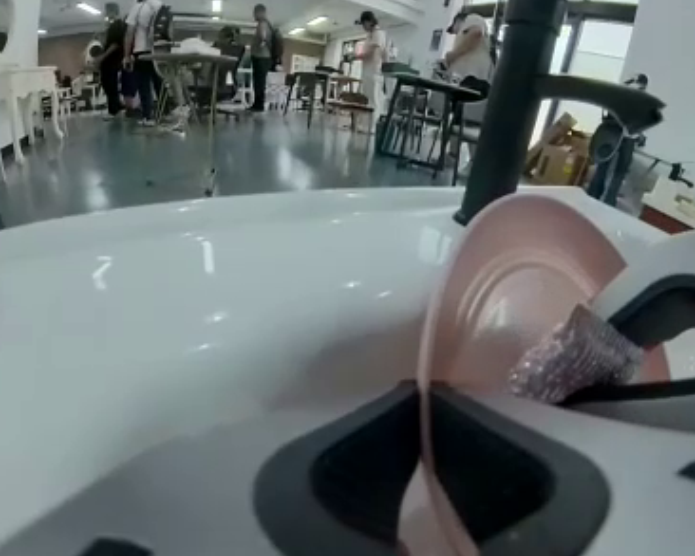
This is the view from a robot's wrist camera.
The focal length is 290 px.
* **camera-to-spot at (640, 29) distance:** 136 centimeters
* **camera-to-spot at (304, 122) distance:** 371 centimeters
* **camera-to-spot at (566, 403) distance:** 11 centimeters
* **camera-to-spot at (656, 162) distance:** 171 centimeters
